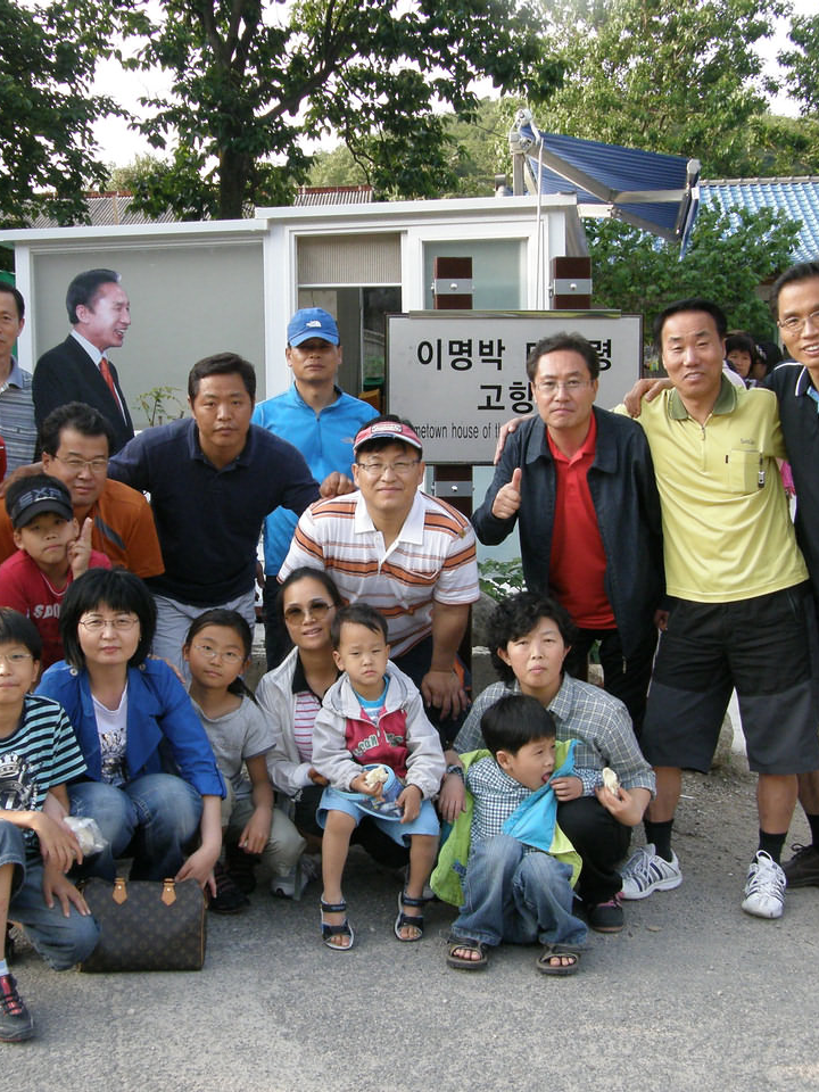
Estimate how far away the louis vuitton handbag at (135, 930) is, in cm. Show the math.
Edge pixels: (88, 904), (207, 904)
Real size ~ 31.6 cm
Size in pixels = 207 - 88 = 119 px
Focal length ~ 1180 px
Depth = focal length * real size / size in pixels = 1180 * 31.6 / 119 = 313.3 cm
